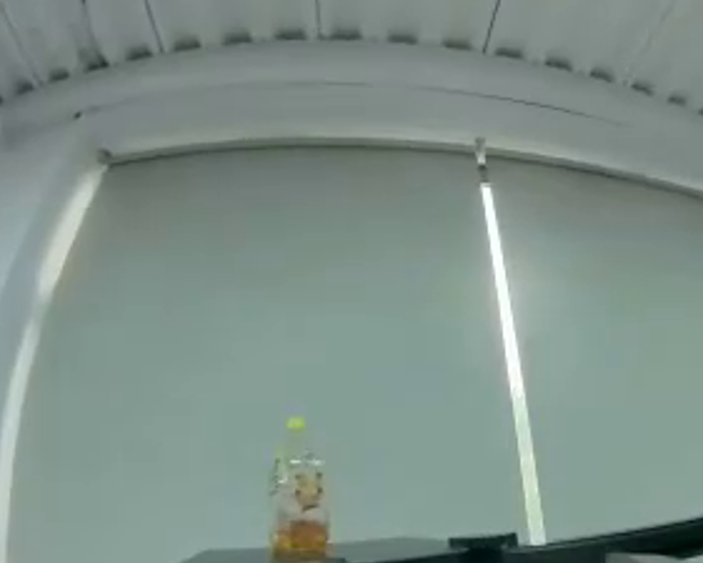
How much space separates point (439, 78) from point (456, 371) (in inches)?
53.22

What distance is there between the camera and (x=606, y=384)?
1.125 metres

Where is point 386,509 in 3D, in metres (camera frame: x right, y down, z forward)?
(0.071, 0.682, 1.017)

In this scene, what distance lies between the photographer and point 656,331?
47.74 inches

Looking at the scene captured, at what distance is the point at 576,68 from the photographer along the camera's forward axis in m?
1.669

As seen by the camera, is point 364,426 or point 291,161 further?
point 291,161

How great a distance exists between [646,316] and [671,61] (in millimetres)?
1429

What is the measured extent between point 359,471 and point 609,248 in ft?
4.658

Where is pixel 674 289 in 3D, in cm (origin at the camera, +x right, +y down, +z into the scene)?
(144.0, -3.8, 131.4)

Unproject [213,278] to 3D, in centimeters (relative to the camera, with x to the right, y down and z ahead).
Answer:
(-53.0, -1.9, 153.0)

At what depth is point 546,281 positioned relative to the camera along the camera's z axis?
4.528 feet

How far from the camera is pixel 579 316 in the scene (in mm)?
1283

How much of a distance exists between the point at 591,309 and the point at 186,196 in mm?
1826

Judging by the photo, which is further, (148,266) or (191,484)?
(148,266)

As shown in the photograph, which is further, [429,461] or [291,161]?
[291,161]

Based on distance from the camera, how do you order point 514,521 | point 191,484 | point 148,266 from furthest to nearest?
point 148,266
point 191,484
point 514,521

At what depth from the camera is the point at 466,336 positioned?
4.225 feet

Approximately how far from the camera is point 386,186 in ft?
5.597

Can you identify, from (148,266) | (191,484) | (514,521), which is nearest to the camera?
(514,521)

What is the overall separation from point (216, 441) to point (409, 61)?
1.765 metres

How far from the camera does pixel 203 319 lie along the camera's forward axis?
1441mm

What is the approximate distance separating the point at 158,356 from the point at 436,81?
5.309 feet

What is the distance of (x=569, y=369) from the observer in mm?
1175
